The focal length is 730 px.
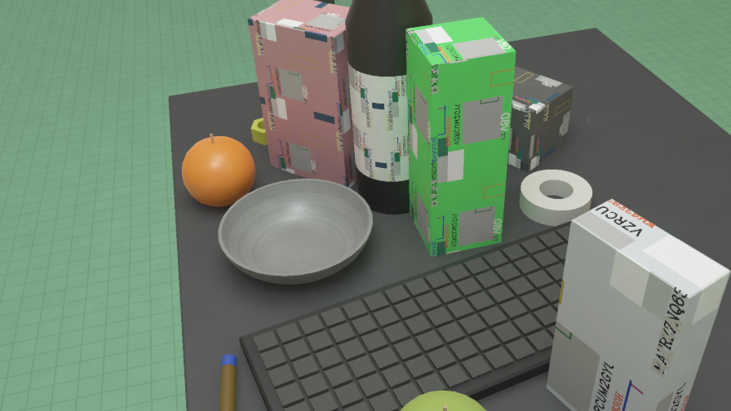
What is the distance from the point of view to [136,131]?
2727mm

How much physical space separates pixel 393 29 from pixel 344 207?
0.180 meters

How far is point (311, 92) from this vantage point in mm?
698

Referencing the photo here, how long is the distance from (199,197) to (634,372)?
0.436 m

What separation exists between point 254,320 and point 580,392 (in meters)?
0.266

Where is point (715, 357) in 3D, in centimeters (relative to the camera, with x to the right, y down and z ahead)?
(26.6, 11.6, 55.3)

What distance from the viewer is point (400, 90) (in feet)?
2.071

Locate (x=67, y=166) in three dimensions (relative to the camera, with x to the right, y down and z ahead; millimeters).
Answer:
(-1049, -136, 2560)

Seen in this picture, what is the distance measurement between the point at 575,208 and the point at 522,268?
99mm

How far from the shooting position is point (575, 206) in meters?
0.678

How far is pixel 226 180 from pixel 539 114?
0.315 metres

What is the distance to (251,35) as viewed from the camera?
69.9cm

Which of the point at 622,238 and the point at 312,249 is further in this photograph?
the point at 312,249

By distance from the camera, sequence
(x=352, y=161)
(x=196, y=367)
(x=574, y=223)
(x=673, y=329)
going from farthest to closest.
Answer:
1. (x=352, y=161)
2. (x=196, y=367)
3. (x=574, y=223)
4. (x=673, y=329)

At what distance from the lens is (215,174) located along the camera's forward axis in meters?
0.696

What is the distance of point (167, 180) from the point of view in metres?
2.457

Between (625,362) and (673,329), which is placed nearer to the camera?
(673,329)

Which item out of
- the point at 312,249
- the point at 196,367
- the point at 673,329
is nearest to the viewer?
the point at 673,329

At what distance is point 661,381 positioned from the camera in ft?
1.405

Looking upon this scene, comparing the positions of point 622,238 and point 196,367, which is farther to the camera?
point 196,367

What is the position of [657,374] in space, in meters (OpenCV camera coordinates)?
(0.172, 0.100, 0.429)

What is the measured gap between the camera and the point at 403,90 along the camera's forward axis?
632mm

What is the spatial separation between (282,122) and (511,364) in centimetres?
34.6
